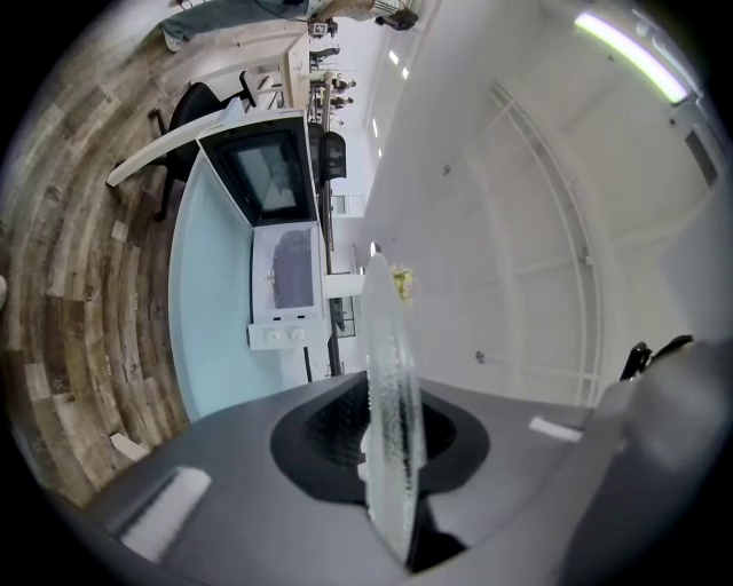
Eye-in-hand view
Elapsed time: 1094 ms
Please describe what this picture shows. A fisheye view, turned on its side, shows a gripper holding a translucent disc near an open white microwave on a pale blue tabletop in a large room with a wood-patterned floor.
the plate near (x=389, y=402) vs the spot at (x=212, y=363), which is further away the spot at (x=212, y=363)
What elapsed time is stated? 1094 ms
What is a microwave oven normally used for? It is normally used for heating or cooking food.
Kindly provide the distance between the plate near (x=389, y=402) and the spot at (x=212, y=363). 0.40 meters
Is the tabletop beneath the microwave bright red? No, it is pale blue.
